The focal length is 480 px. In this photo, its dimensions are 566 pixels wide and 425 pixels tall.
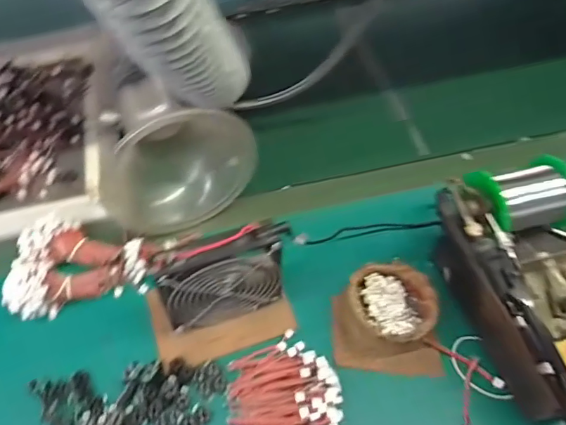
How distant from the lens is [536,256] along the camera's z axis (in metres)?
0.472

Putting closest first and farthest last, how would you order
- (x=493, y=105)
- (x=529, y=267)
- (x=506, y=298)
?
(x=506, y=298)
(x=529, y=267)
(x=493, y=105)

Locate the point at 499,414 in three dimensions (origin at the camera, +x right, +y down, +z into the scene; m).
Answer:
(0.197, 0.187, 0.485)

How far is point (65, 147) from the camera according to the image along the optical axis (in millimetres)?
660

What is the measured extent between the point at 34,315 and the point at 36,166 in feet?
0.741

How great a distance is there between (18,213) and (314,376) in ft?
1.376

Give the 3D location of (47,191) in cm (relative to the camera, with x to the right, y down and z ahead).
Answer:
(-31.9, -2.8, 61.6)

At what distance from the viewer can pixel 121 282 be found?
1.752 feet

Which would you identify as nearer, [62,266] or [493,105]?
[62,266]

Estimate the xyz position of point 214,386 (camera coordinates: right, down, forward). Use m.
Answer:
(-0.069, 0.169, 0.473)

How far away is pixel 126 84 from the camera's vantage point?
1.864 feet

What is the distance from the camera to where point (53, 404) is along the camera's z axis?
448 millimetres

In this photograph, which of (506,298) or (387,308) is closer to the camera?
(506,298)

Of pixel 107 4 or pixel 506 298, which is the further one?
pixel 506 298

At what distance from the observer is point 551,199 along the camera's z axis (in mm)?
471

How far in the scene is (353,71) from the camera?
33.83 inches

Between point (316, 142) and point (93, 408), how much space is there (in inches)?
25.50

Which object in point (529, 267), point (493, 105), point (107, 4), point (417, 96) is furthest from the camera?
point (417, 96)

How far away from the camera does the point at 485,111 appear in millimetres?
737

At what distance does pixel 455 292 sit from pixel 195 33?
1.220 feet

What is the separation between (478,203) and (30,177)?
0.539 m

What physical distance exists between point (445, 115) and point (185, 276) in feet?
1.796

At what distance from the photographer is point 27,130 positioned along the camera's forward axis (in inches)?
25.45
